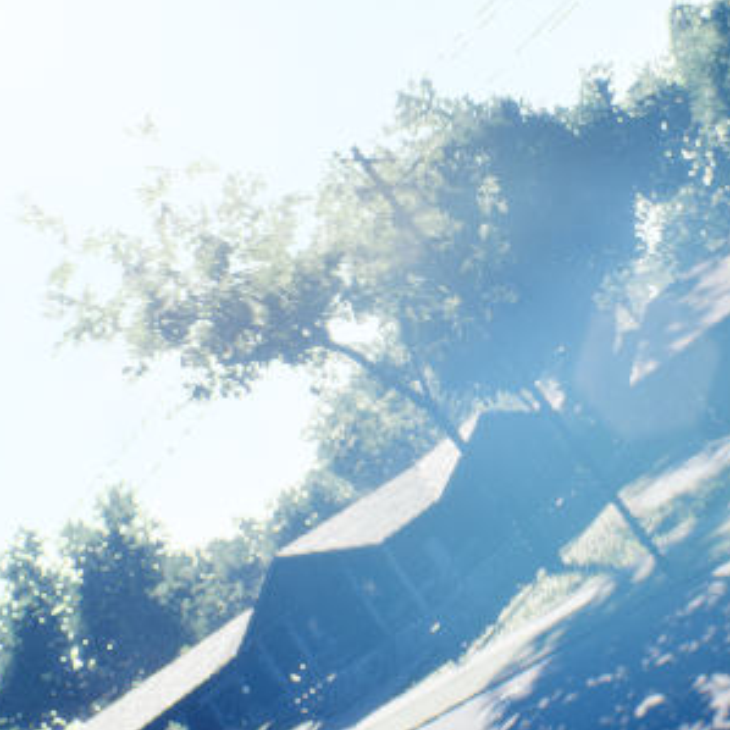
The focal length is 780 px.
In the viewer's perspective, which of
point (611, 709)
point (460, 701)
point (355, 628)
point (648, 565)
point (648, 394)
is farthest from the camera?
point (648, 394)

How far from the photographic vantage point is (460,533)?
119ft

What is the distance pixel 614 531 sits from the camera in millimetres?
25769

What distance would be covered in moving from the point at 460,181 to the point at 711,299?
97.5 feet

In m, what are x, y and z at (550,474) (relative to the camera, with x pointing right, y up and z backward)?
(10.09, -5.74, -41.47)

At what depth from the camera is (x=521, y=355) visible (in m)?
52.4

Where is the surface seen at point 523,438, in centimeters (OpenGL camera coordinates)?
(875, -382, -4194)

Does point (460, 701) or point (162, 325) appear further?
point (162, 325)

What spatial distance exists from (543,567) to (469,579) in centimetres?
709

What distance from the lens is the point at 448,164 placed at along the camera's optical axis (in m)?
55.3

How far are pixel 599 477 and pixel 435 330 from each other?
13.1 m

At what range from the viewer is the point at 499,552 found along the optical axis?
36154 mm

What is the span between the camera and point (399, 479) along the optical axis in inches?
1633

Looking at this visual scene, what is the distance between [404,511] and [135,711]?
29602mm

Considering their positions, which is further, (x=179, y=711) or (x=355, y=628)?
(x=179, y=711)

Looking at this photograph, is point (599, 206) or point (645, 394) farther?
point (599, 206)

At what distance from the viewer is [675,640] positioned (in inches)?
516

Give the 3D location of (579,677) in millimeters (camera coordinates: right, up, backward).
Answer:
(4203, -5914, -15178)

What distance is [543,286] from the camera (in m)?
52.0

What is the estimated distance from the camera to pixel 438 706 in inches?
838

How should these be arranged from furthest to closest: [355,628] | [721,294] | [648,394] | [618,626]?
1. [648,394]
2. [355,628]
3. [721,294]
4. [618,626]

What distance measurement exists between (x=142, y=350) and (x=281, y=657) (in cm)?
2202

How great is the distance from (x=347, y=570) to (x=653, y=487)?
13.2 meters
